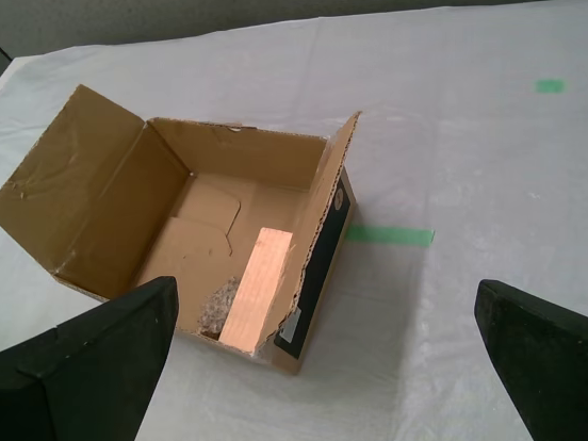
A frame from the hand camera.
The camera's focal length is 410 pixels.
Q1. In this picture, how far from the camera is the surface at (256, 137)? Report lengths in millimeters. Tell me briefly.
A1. Roughly 418 mm.

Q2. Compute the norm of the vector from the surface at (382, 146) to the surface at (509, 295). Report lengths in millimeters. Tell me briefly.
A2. 417 mm

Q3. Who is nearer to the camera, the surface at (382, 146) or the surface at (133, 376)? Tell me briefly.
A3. The surface at (133, 376), I think.

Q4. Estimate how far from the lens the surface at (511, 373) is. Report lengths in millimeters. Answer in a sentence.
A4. It's 92 mm away.

